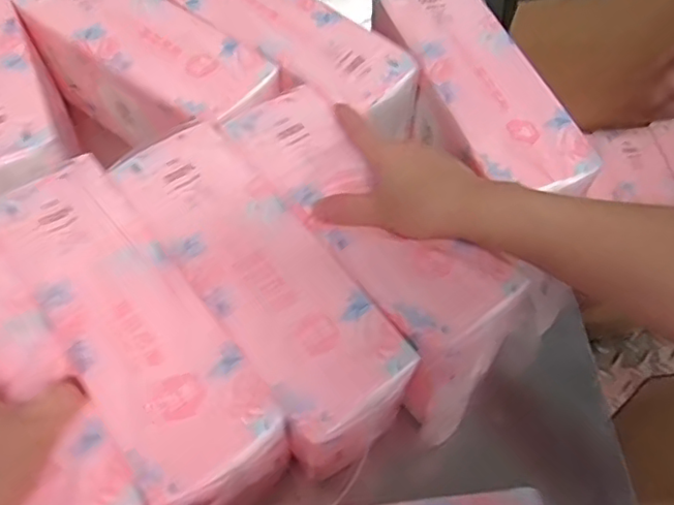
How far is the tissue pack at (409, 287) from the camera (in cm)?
46.8
